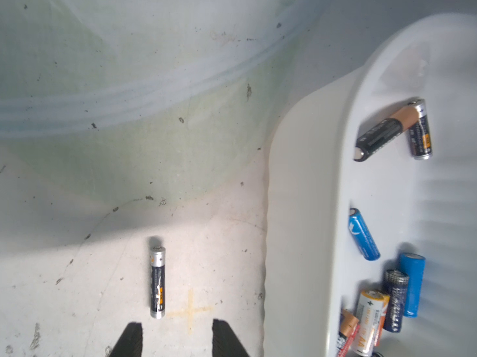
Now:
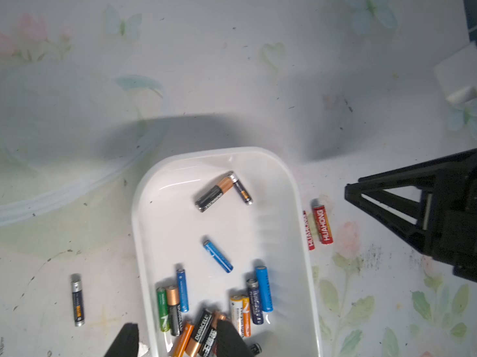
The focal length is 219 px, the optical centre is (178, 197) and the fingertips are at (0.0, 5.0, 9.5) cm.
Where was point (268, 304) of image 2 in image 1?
[412, 308]
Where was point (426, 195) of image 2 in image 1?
out of view
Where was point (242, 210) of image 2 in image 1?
[407, 167]
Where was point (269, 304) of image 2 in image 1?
[413, 308]
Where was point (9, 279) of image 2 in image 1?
[50, 234]
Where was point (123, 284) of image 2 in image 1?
[222, 260]
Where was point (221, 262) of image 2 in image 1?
[365, 243]
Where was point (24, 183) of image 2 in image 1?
[78, 61]
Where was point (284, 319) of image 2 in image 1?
[431, 330]
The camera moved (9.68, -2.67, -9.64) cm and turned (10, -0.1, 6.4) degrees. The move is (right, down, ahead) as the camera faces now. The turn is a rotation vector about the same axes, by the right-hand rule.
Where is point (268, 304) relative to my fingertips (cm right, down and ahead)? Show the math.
In image 1: (412, 308)
Lens distortion: small
Corrected for the turn = (412, 308) rotated by (-10, 0.1, -6.4) degrees = (451, 330)
Disparity in x = 451 - 268 = 183 px
Pixels from centre = 451 - 178 = 273 px
Depth = (focal length × move right - pixels from centre × move ahead) / disparity = (219 × 9.68 - 273 × (-9.64)) / 183 = (2119.92 - (-2631.72)) / 183 = 4751.64 / 183 = 26.0 cm
Right of the camera ≈ 10.8 cm
Down from the camera ≈ 11.9 cm
Offset = (right, down, depth) - fingertips = (10.8, 11.9, 26.0) - (0.0, 5.0, 9.5) = (10.8, 6.9, 16.5) cm
Between the fingers? no
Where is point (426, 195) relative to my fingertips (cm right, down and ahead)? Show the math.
In image 1: out of view, so can't triangulate
Estimated depth ≈ 16.4 cm
Right of the camera = (x - centre x) × depth / focal length = (426 - 178) × 16.4 / 219 = 18.6 cm
Down from the camera = (y - centre y) × depth / focal length = (195 - 197) × 16.4 / 219 = -0.1 cm
Offset = (right, down, depth) - fingertips = (18.6, -0.1, 16.4) - (0.0, 5.0, 9.5) = (18.6, -5.1, 6.9) cm
Between the fingers? no
